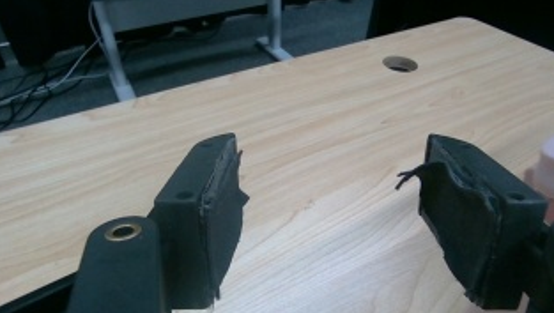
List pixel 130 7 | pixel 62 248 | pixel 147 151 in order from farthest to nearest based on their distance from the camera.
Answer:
1. pixel 130 7
2. pixel 147 151
3. pixel 62 248

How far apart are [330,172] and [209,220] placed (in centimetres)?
29.4

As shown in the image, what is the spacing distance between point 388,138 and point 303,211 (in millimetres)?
141

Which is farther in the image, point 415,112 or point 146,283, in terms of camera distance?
point 415,112

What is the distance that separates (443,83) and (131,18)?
1.381 m

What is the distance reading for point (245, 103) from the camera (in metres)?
0.456

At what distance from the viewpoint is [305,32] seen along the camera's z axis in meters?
2.105

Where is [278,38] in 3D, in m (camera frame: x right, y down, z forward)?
(0.013, -0.567, 1.871)

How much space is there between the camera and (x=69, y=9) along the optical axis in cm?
178.4

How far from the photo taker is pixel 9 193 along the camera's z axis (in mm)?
347

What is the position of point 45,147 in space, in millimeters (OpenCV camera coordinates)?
(-229, -8, 395)

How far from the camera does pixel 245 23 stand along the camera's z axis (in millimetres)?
2209

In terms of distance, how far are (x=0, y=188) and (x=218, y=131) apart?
7.84 inches

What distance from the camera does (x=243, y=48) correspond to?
6.480 ft

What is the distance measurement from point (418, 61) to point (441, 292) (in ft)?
1.232

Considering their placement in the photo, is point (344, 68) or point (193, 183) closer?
point (193, 183)

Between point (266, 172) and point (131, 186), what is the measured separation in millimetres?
121

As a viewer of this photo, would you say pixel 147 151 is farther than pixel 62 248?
Yes

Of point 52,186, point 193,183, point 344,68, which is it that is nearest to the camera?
point 193,183

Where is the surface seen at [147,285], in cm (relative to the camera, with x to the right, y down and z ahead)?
(-2.0, 2.0, 6.0)

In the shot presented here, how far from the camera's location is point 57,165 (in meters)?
0.374

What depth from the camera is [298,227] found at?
31.5cm

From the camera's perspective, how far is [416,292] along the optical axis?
0.268 meters
